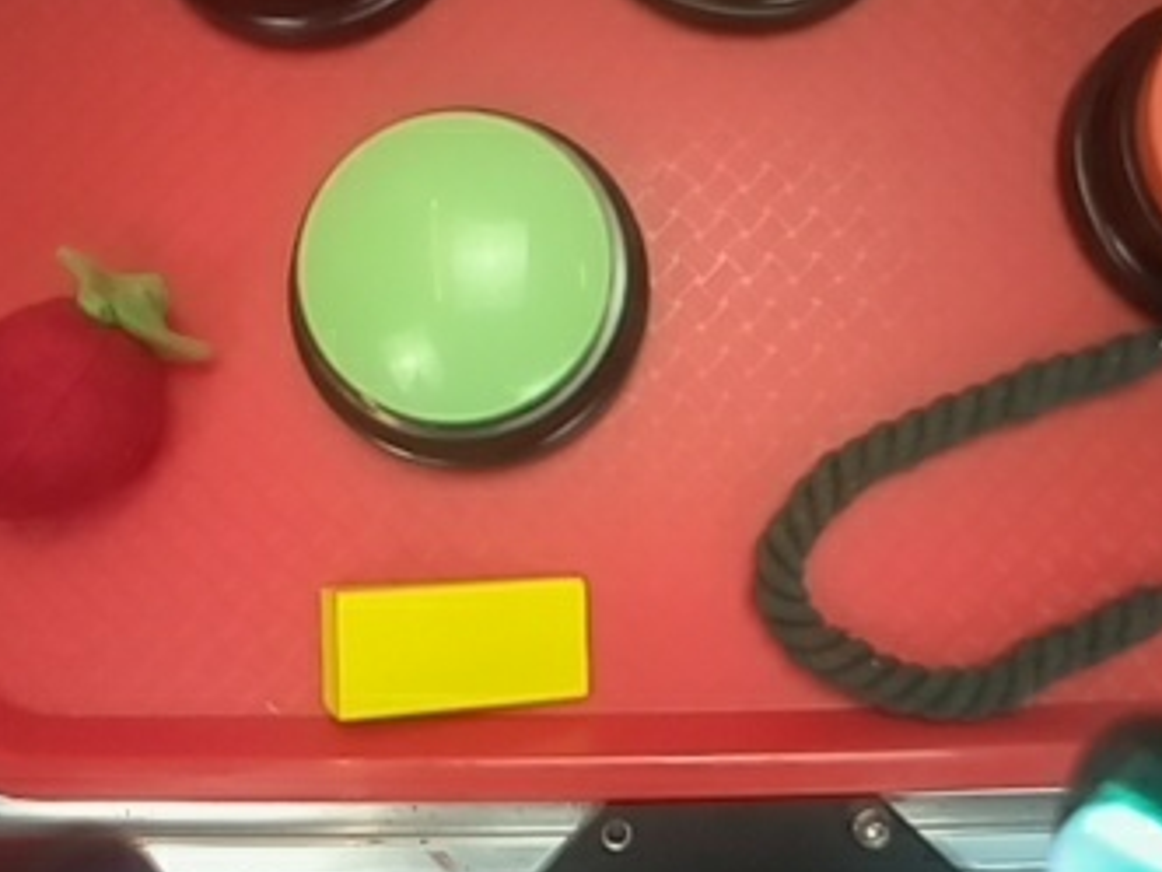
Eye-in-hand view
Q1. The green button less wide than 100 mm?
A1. yep

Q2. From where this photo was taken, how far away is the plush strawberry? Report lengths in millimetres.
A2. 249 mm

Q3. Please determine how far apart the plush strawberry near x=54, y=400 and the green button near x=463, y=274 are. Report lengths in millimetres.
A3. 94 mm

